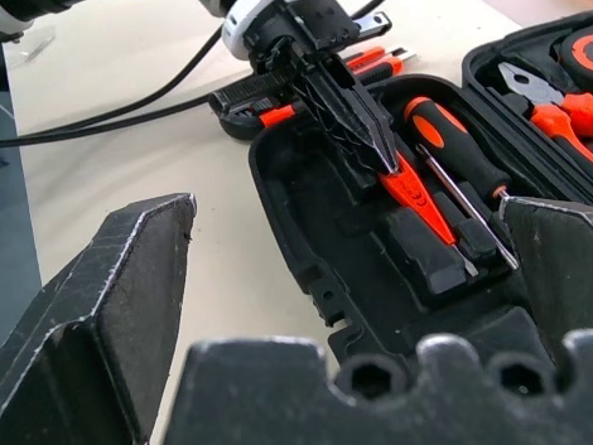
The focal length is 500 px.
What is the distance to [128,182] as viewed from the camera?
1.068 ft

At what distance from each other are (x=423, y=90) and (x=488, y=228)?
11.2 centimetres

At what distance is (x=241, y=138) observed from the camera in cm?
33.3

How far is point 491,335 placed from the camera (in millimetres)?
211

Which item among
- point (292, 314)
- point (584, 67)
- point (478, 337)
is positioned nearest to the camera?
point (478, 337)

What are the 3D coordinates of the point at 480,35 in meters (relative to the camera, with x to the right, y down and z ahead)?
(0.147, -0.149, 0.385)

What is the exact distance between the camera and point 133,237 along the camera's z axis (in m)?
0.073

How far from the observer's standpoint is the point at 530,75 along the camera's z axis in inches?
12.11

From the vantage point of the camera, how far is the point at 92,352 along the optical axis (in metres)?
0.062

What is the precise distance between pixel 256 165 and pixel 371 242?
0.253 ft

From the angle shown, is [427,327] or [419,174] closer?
[427,327]

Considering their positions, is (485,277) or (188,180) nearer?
(485,277)

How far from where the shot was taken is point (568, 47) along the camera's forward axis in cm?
31.6

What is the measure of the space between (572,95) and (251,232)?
8.14 inches

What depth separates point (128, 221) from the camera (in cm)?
7.7

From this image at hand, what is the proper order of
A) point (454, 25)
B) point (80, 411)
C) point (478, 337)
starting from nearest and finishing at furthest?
point (80, 411), point (478, 337), point (454, 25)

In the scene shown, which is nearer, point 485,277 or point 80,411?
point 80,411

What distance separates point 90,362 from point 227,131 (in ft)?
0.935

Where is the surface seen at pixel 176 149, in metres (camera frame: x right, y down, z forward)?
(-0.081, -0.050, 0.340)

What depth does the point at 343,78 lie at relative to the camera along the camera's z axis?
0.272m

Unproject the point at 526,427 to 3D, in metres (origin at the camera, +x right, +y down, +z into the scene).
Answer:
(0.020, 0.018, 0.043)

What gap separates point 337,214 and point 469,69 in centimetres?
13.4

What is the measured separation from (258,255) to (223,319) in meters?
0.041
